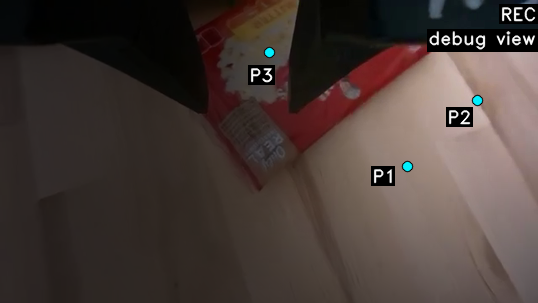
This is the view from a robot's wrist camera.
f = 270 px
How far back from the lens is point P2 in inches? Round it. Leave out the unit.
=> 7
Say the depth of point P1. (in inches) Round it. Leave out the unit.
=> 6
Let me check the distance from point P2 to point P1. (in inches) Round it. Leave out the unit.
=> 3
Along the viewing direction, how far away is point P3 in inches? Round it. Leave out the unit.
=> 6
